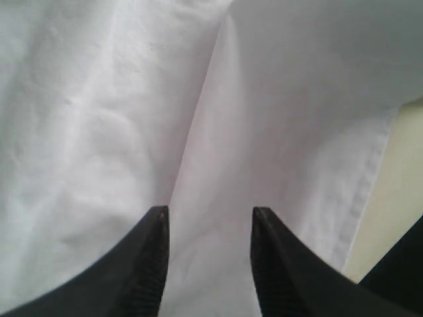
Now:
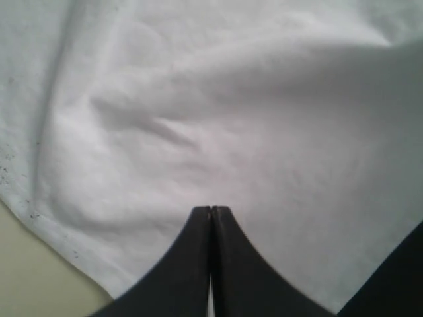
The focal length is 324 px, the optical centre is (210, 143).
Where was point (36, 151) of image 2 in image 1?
out of view
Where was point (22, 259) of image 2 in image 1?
out of view
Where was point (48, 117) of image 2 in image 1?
out of view
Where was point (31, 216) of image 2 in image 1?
out of view
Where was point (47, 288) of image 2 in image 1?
out of view
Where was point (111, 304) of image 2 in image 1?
on the gripper
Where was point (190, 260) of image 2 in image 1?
on the gripper
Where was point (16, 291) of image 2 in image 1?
out of view
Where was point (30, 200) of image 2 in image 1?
out of view
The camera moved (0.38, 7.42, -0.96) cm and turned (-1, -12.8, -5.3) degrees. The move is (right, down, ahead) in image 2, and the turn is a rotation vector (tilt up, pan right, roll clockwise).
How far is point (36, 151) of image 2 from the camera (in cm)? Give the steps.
In image 1: out of view, so can't triangulate
Depth by eye ≈ 23.3 cm
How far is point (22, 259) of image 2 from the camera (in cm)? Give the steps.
In image 1: out of view, so can't triangulate
Depth by eye ≈ 24.6 cm
